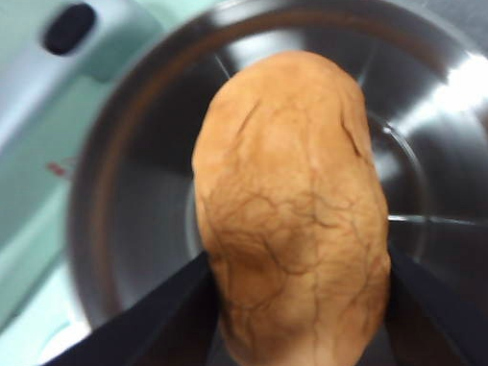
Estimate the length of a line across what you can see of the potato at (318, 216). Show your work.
Actual size ≈ 4.5 cm
Edges: (202, 241), (385, 202)
Size in the image = √((385 − 202)² + (241 − 202)²) = 187 px
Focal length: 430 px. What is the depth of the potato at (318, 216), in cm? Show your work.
Distance = focal length × actual size ÷ size in the image = 430 × 4.5 ÷ 187 = 10.3 cm
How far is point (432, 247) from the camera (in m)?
0.19
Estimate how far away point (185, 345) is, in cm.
9.1
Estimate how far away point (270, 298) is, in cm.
9.8
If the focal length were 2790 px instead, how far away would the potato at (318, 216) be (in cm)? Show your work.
Distance = focal length × actual size ÷ size in the image = 2790 × 4.5 ÷ 187 = 67.1 cm
